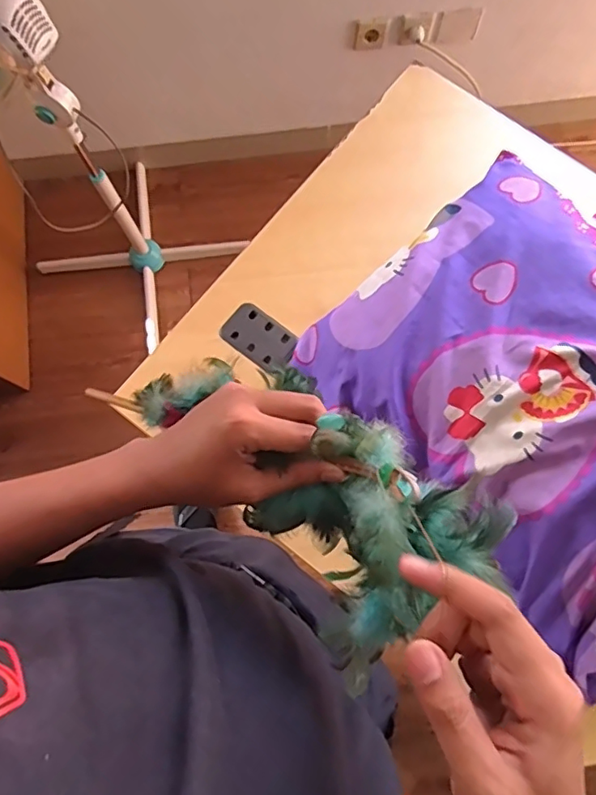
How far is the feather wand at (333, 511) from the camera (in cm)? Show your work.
Endpoints: (89, 390), (360, 695)
Actual span: about 28.7 cm
Span in the image = sqrt((360 - 89)^2 + (695 - 390)^2) = 408 px
Focal length: about 560 px
Distance = focal length * actual span / span in the image = 560 * 28.7 / 408 = 39.4 cm
